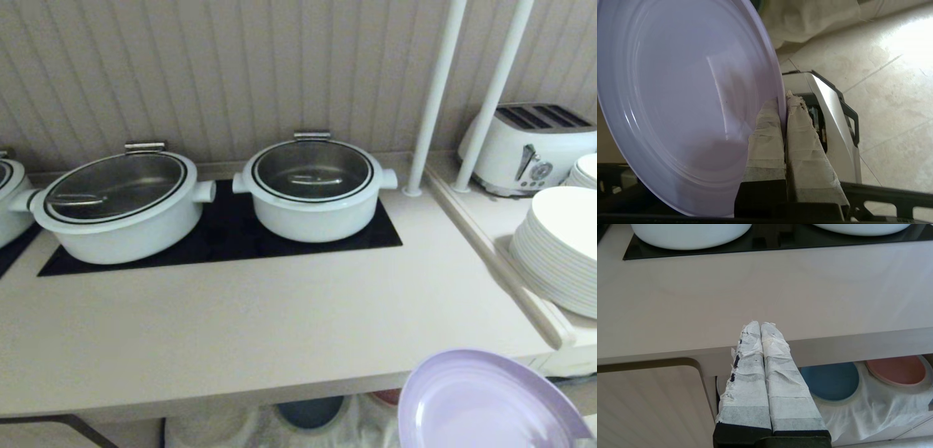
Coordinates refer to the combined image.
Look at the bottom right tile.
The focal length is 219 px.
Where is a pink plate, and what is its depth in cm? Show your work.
Pixel: (895, 370)
Opposite edges: (872, 374), (925, 368)
Size in pixels = sqrt((925 - 872)^2 + (374 - 368)^2) = 53 px
Actual size: about 19.6 cm
Distance = focal length * actual size / size in pixels = 219 * 19.6 / 53 = 81.0 cm
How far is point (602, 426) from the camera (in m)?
0.52
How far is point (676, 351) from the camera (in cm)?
33.6
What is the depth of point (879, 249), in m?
0.53
